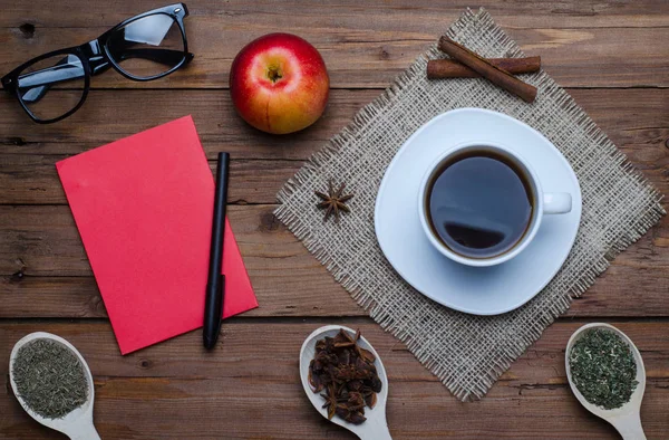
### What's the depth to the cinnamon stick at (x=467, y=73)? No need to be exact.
Looks like 72 cm.

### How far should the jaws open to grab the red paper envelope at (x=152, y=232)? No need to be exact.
My estimate is 11 cm.

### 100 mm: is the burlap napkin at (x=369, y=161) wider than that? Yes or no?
Yes

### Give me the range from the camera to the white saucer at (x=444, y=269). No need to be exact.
The camera is 69 cm from the white saucer at (x=444, y=269).

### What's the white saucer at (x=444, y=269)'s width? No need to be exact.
My estimate is 15 cm.

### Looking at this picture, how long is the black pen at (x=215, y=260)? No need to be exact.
Probably 14 cm.

